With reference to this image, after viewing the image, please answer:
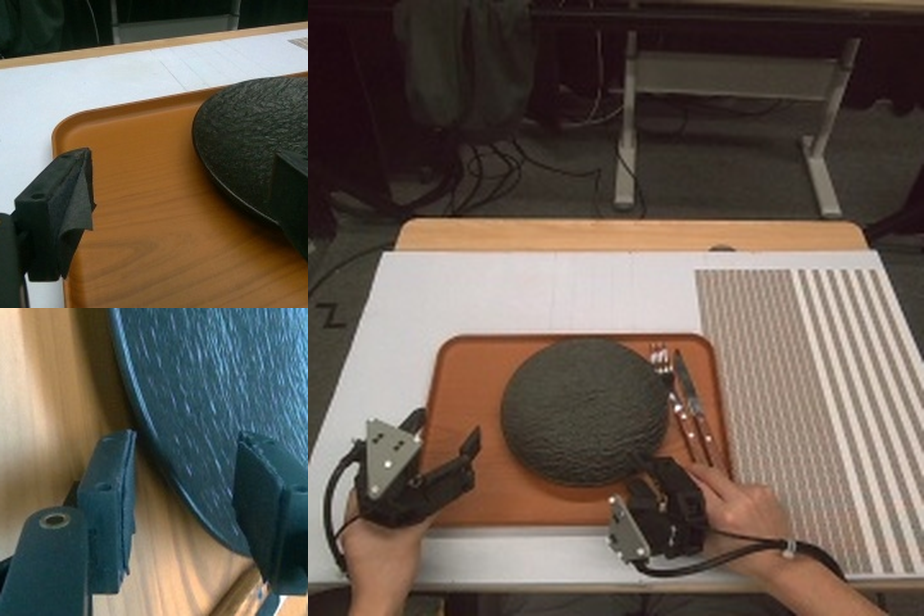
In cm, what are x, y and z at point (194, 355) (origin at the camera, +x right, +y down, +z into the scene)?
(1.6, -4.2, 14.6)

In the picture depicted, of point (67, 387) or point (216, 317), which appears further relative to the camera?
point (216, 317)

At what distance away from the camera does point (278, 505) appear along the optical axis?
0.077m

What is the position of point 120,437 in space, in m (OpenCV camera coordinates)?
(-0.010, -0.007, 0.110)

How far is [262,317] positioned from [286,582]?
6.30 inches

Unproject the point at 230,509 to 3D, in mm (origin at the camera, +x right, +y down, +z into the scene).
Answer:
(29, 18, 141)

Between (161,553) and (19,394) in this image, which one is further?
(161,553)

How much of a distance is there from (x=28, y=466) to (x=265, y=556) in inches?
2.50

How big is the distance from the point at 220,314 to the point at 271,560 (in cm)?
12.1

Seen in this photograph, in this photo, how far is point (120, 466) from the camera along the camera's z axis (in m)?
0.083

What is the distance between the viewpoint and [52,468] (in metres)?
0.105

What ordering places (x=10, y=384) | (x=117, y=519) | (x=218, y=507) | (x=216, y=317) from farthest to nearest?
(x=216, y=317) > (x=218, y=507) > (x=10, y=384) > (x=117, y=519)

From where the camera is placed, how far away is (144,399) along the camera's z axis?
11.7 cm

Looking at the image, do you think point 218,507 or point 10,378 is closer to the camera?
point 10,378

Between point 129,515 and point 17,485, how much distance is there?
0.102 feet

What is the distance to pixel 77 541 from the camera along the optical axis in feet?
0.211

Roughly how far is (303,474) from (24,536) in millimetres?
57

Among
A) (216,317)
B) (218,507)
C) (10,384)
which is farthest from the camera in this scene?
(216,317)

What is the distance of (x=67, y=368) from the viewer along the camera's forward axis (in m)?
0.110

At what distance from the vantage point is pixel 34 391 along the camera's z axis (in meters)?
0.101

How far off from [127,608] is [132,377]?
0.075m

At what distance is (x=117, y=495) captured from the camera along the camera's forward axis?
7.5 centimetres

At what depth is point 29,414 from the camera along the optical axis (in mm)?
100
